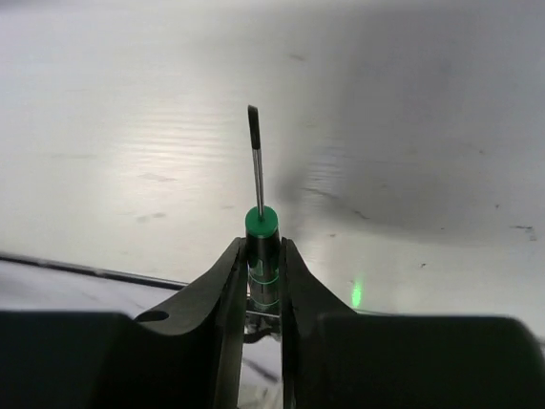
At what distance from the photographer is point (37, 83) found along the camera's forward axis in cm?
14.6

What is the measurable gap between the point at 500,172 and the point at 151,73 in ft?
0.414

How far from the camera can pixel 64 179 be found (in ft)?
0.678

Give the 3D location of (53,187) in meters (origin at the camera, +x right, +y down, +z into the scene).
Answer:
(-0.127, -0.010, 0.219)

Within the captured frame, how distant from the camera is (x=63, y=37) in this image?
0.124 metres

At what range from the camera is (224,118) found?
0.138m

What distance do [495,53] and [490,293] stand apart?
0.159m

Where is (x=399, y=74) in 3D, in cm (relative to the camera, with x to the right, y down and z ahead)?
(3.7, -3.7, 10.6)

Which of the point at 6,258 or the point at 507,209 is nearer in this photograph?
the point at 507,209

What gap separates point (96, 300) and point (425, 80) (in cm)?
43.1

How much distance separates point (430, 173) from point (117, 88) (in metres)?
0.120

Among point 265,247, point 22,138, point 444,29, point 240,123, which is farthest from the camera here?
point 22,138

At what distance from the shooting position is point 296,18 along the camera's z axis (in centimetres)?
10.0

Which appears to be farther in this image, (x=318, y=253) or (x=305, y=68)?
(x=318, y=253)

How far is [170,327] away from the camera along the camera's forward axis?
6.4 centimetres

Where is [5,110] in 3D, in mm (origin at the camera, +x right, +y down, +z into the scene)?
(-118, -41, 165)

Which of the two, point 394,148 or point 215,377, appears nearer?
point 215,377

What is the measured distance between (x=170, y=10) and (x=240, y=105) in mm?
37

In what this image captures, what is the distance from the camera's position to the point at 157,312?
0.076m

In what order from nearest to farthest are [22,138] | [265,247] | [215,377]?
1. [215,377]
2. [265,247]
3. [22,138]

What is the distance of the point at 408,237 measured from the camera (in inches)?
6.97

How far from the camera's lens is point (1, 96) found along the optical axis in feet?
0.518
